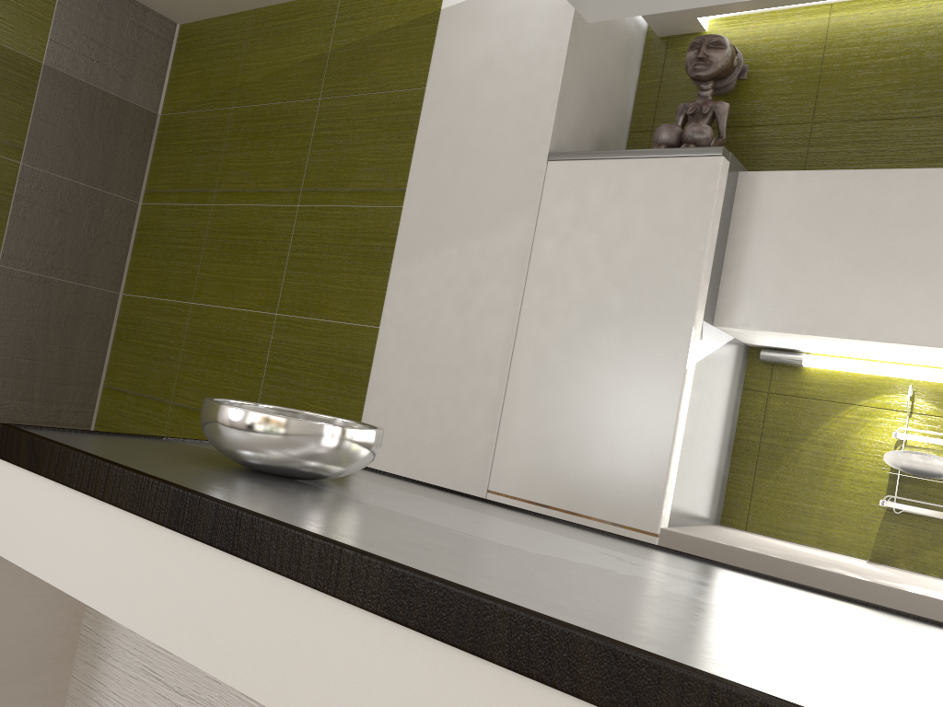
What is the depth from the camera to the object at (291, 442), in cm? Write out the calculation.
Edge pixels: (200, 422), (376, 450)
Physical size across the view ≈ 31.1 cm
Size in pixels = √((376 − 200)² + (450 − 422)²) = 178 px
Focal length ≈ 820 px
Depth = focal length × physical size ÷ size in pixels = 820 × 31.1 ÷ 178 = 143.3 cm
